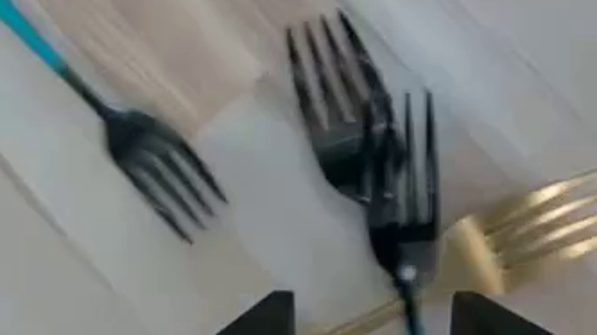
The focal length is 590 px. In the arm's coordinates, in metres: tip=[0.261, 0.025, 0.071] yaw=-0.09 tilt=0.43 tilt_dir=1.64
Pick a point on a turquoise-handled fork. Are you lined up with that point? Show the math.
Turquoise-handled fork: at (406, 278)
Going straight down, the gripper lands at: (371, 289)
Error right in the image ≈ 0.011 m
Error up in the image ≈ 0.004 m
Image right, in the arm's axes = (cos(yaw), sin(yaw)) = (cos(-0.09), sin(-0.09)) = (0.996, -0.090)
Image up, in the arm's axes = (-sin(yaw), cos(yaw)) = (0.090, 0.996)
Move = error right × image right + error up × image up = 0.011 × (0.996, -0.090) + 0.004 × (0.090, 0.996) = (0.011, 0.003) m
Target = tip + move = (0.261, 0.025) + (0.011, 0.003) = (0.272, 0.028) m
Distance to move = √(0.011² + 0.003²) = 0.011 m
Lined up (within 0.02 m)? 0.011 < 0.02, so yes
